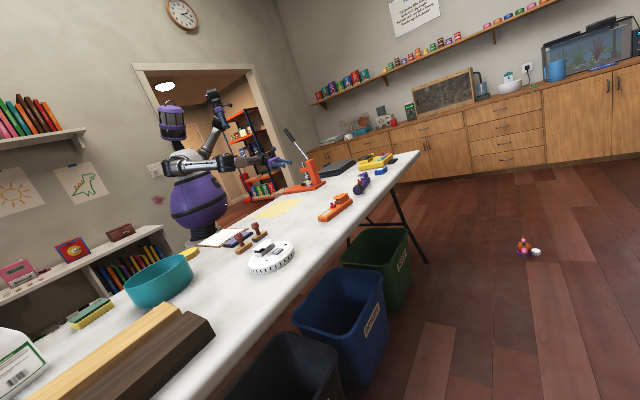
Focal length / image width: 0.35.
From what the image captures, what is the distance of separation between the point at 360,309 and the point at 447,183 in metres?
2.130

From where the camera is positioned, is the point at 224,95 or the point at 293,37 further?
the point at 224,95

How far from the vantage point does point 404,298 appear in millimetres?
1391

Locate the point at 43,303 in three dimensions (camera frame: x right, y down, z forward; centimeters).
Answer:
(-188.3, 70.5, 165.3)

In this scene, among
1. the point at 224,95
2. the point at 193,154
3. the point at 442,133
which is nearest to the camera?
the point at 193,154

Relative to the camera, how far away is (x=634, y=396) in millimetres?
748

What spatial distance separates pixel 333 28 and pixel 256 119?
2.265 m

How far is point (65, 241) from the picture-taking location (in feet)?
5.823

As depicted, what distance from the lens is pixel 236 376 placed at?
4.218 ft

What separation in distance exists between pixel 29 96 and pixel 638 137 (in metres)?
4.573

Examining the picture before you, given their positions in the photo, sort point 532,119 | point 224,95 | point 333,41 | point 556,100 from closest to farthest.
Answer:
point 556,100 < point 532,119 < point 333,41 < point 224,95

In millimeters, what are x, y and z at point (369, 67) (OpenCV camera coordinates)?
(687, -1839, 3370)

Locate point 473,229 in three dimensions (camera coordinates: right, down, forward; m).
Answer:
(1.154, 0.222, 1.825)

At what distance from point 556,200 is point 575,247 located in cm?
64.3

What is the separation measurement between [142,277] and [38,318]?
1.657 m

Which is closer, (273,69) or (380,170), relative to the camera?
(380,170)

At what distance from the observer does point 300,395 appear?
1.031 metres

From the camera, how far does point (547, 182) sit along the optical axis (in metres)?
2.118

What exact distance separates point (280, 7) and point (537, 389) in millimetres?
4801

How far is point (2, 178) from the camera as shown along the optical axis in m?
1.578

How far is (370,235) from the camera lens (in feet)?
5.349

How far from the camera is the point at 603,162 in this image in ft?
6.982

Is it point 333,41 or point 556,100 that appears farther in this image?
point 333,41
